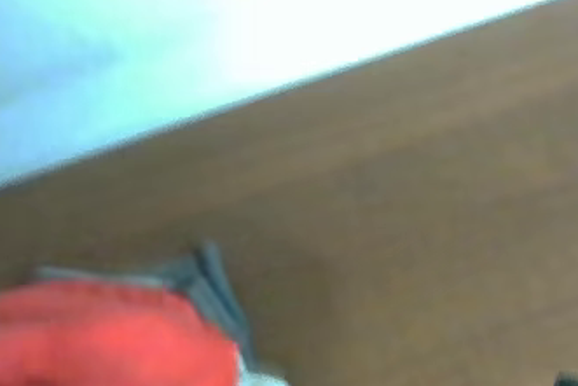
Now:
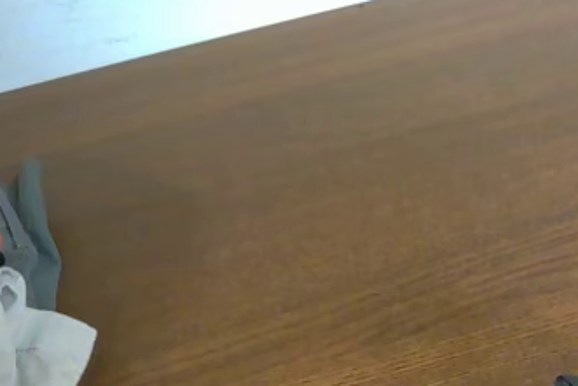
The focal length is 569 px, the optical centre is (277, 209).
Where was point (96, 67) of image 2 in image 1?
[216, 108]
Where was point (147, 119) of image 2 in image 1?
[274, 177]
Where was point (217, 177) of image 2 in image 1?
[342, 245]
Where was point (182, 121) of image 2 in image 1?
[303, 181]
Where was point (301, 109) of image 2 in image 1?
[398, 173]
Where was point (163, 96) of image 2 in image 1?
[282, 150]
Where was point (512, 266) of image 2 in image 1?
[556, 341]
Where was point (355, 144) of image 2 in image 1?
[443, 216]
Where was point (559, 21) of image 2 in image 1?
out of view
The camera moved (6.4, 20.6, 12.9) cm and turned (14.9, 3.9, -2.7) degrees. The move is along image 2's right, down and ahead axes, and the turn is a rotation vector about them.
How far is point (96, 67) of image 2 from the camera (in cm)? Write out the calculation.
In image 1: (216, 108)
Lens distortion: small
Corrected for the turn = (216, 108) rotated by (-14.9, -3.9, 2.7) degrees = (179, 253)
Disparity in y = 253 − 67 = 186 px
Pixels from centre = 253 − 209 = 44 px
Depth = (focal length × move down − pixels from centre × move ahead) / disparity = (569 × 20.6 − 44 × 12.9) / 186 = (11721.4 − 567.6) / 186 = 11153.8 / 186 = 60.0 cm
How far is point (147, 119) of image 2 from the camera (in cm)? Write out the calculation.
In image 1: (274, 177)
Lens distortion: small
Corrected for the turn = (274, 177) rotated by (-14.9, -3.9, 2.7) degrees = (233, 326)
Disparity in y = 326 − 119 = 207 px
Pixels from centre = 326 − 209 = 117 px
Depth = (focal length × move down − pixels from centre × move ahead) / disparity = (569 × 20.6 − 117 × 12.9) / 207 = (11721.4 − 1509.3) / 207 = 10212.1 / 207 = 49.3 cm
